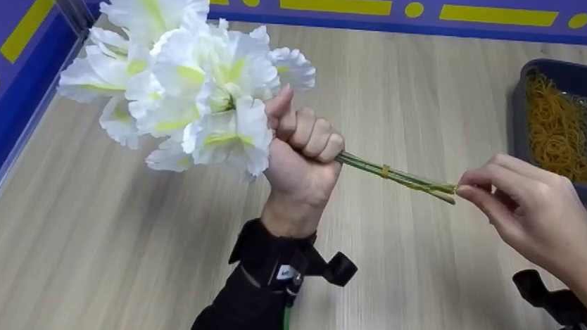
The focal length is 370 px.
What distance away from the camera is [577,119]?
0.607 metres

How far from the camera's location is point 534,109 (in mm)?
608

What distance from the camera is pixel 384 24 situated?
0.725 metres

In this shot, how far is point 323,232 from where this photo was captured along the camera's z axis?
1.810ft

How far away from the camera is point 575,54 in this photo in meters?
0.696

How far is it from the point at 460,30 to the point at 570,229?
0.537 meters

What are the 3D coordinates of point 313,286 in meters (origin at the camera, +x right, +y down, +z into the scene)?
(0.027, 0.165, 0.514)

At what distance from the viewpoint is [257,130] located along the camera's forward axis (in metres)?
0.312

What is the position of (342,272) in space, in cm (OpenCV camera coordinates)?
(5.0, 10.8, 37.9)

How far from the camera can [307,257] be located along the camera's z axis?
0.368 meters

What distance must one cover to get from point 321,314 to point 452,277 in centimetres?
18.7

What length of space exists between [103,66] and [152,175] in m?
0.283

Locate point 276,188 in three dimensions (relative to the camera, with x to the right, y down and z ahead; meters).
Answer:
(-0.016, 0.021, 0.352)

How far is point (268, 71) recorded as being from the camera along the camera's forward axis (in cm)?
33.0

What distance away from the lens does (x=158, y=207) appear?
57.9 cm
